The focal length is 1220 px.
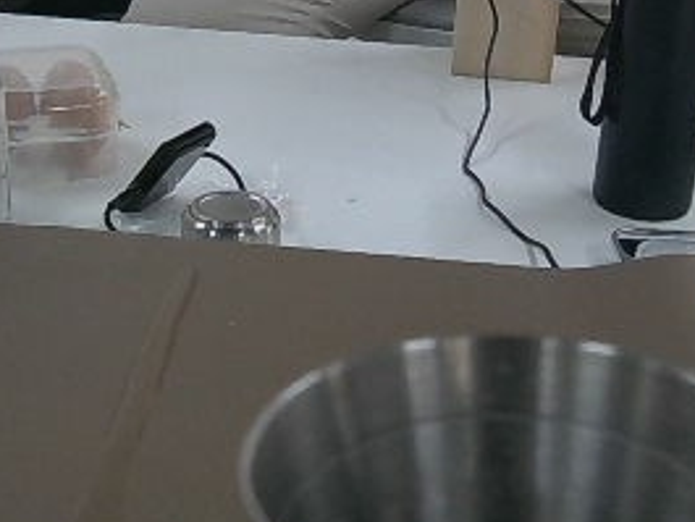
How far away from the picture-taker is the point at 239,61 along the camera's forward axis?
1.131 meters

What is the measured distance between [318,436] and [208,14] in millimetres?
1106

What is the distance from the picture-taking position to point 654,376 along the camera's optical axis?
0.725ft

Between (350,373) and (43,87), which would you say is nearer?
(350,373)

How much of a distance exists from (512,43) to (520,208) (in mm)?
296

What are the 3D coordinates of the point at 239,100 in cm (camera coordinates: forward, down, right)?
(103.4, -13.6, -9.1)

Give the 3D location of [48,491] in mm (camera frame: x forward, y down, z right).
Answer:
(388, 71, -93)

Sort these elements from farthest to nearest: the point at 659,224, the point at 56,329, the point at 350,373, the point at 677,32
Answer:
the point at 659,224 → the point at 677,32 → the point at 56,329 → the point at 350,373

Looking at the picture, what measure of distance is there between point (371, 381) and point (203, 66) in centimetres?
92.0

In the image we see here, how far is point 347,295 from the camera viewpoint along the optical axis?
0.510 meters

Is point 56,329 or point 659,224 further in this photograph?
point 659,224

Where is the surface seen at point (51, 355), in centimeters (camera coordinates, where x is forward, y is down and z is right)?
(45.9, 3.5, -10.9)

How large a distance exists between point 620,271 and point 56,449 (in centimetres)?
25.3

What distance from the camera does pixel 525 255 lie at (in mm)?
789

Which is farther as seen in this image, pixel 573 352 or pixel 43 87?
pixel 43 87

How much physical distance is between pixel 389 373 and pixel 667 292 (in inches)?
12.48

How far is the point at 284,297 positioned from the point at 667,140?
0.412m

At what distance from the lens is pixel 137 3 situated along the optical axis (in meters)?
1.276

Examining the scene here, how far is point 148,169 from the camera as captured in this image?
2.573ft

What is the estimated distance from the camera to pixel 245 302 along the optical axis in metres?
0.500

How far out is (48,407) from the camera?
42.7cm

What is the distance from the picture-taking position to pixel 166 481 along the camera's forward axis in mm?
394

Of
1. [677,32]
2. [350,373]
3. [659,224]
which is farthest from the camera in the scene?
[659,224]
